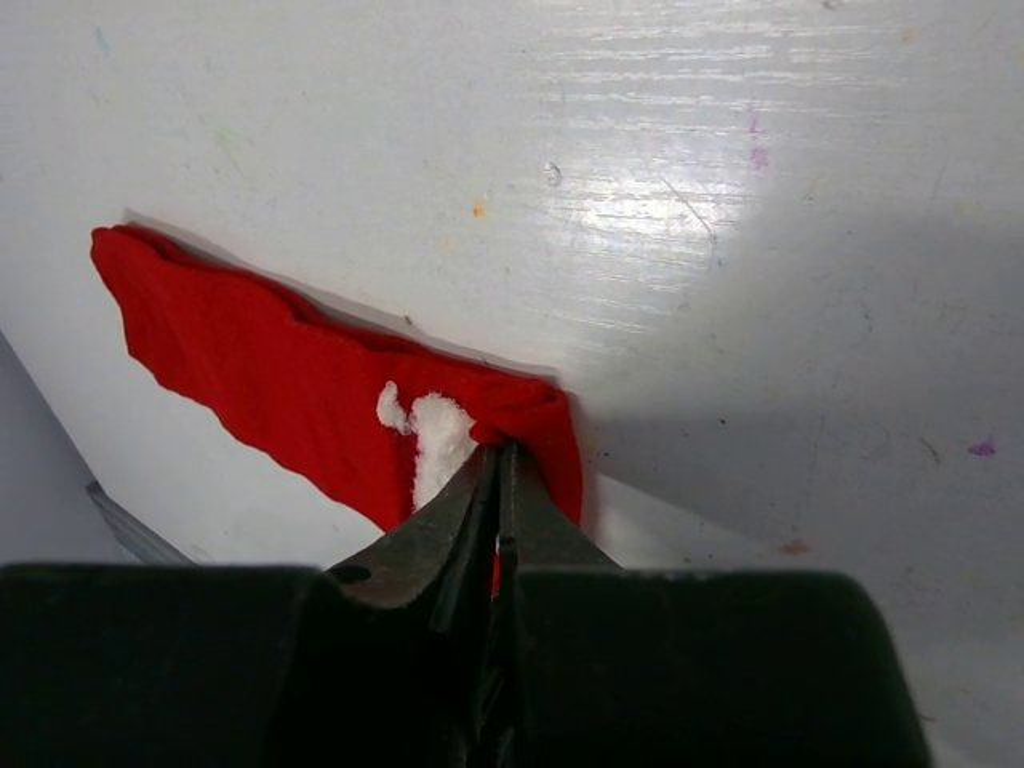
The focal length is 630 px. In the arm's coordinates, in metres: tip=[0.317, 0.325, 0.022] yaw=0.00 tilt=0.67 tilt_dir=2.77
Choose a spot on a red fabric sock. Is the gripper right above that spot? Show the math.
Red fabric sock: at (293, 380)
Spot straight below the gripper: (529, 434)
Gap right in the picture ≈ -0.086 m
Gap up in the picture ≈ -0.015 m (measured in the arm's xy plane; from this camera angle, the point appears above the landing spot)
Picture right, in the arm's axes = (cos(yaw), sin(yaw)) = (cos(0.00), sin(0.00)) = (1.000, 0.000)
Picture up, in the arm's axes = (-sin(yaw), cos(yaw)) = (0.000, 1.000)
Move = gap right · picture right + gap up · picture up = -0.086 · (1.000, 0.000) + (-0.015) · (0.000, 1.000) = (-0.086, -0.015) m
Target = tip + move = (0.317, 0.325) + (-0.086, -0.015) = (0.231, 0.310) m
Length of the move = √((-0.086)² + (-0.015)²) = 0.087 m
Lined up (within 0.02 m)? 0.087 ≥ 0.02, so no
